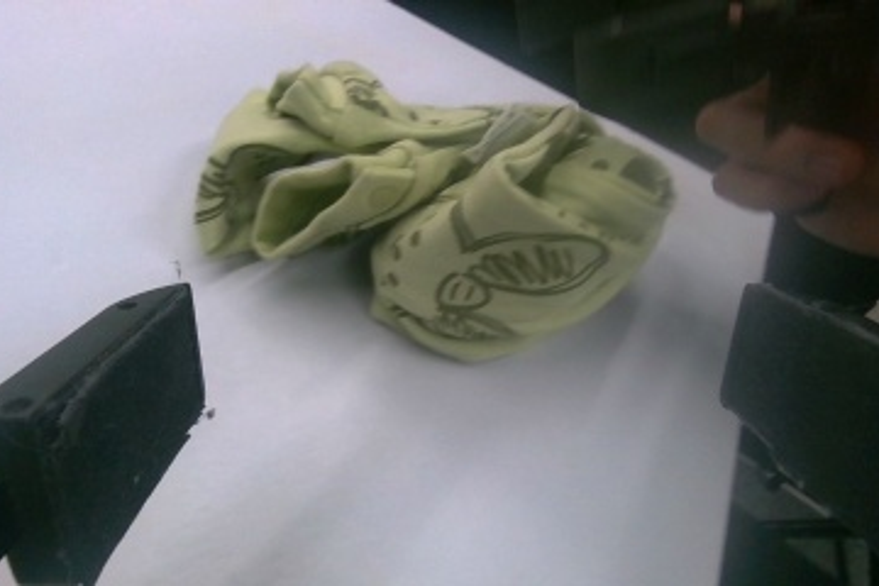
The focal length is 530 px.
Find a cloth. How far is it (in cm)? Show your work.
Pixel: (438, 220)
Opposite edges: (231, 112), (629, 279)
Apparent size = sqrt((629 - 231)^2 + (279 - 112)^2) = 432 px
Real size ≈ 15.9 cm
Depth = focal length * real size / apparent size = 530 * 15.9 / 432 = 19.5 cm
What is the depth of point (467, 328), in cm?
19.4
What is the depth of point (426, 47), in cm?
43.6
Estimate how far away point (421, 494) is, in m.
0.169
